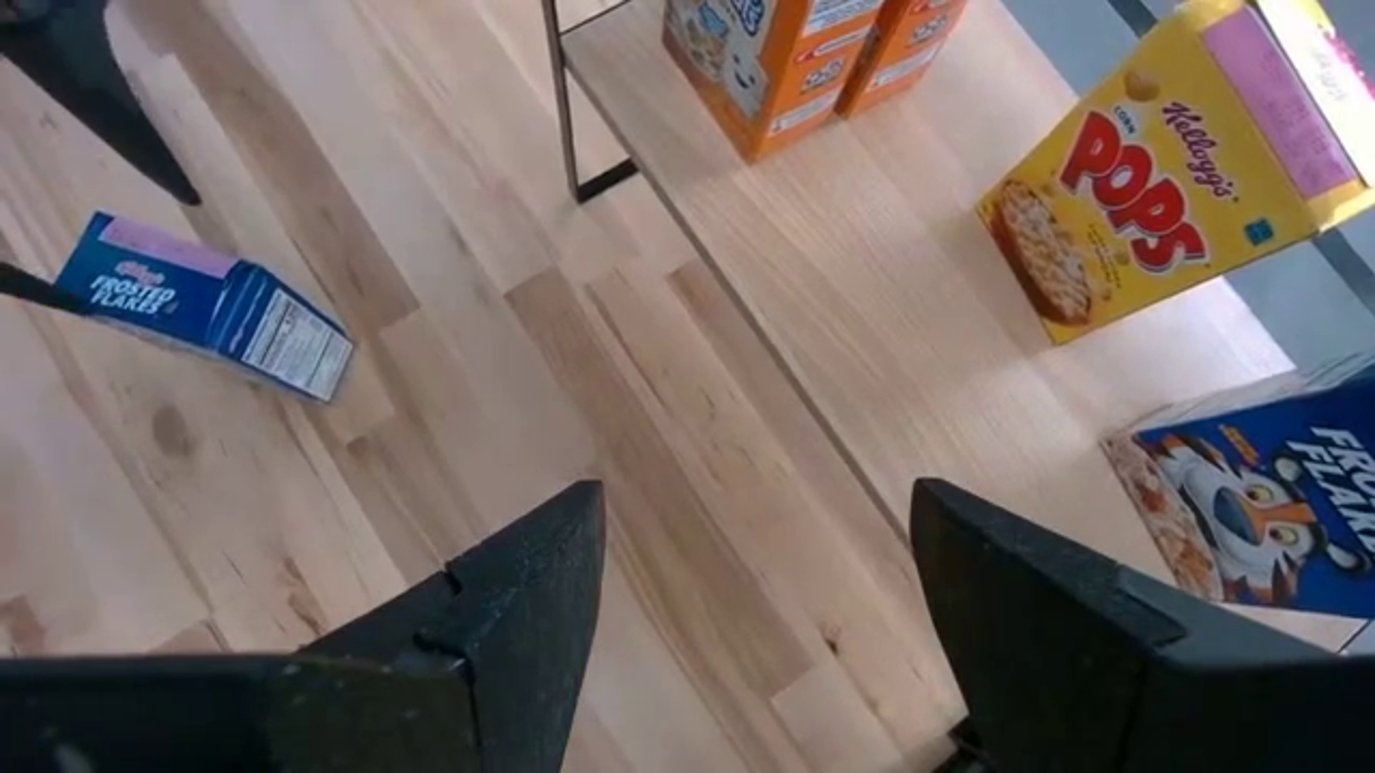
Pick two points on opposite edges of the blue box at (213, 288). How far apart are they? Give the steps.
True size: about 4.1 cm
Opposite edges: (192, 349), (225, 256)
Size in pixels = sqrt((225 - 192)^2 + (349 - 256)^2) = 99 px
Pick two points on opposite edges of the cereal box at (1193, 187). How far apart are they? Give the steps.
True size: about 7.1 cm
Opposite edges: (1129, 59), (1233, 266)
Size in pixels = sqrt((1233 - 1129)^2 + (266 - 59)^2) = 232 px
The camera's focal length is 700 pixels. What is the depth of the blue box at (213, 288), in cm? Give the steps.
Distance from the camera = focal length * true size / size in pixels = 700 * 4.1 / 99 = 29.0 cm
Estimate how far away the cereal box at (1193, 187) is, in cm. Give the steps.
Distance from the camera = focal length * true size / size in pixels = 700 * 7.1 / 232 = 21.4 cm
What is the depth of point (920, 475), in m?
0.28
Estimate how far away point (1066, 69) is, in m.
1.56
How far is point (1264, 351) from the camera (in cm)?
30.9
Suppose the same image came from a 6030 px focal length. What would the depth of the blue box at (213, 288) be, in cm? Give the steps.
Distance from the camera = focal length * true size / size in pixels = 6030 * 4.1 / 99 = 249.7 cm
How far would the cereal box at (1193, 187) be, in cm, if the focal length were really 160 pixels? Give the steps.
Distance from the camera = focal length * true size / size in pixels = 160 * 7.1 / 232 = 4.9 cm
